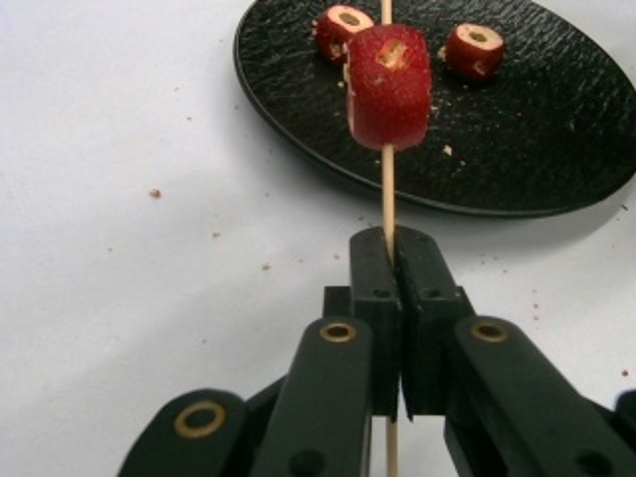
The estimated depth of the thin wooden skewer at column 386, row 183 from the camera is 104 mm.
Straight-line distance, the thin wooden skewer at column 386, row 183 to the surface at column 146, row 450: 74 mm.
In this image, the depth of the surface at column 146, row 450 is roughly 53 mm.
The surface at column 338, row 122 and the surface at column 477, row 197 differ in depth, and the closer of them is the surface at column 477, row 197.
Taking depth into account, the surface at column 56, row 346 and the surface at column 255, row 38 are 159 mm apart.
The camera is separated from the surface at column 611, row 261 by 176 mm.
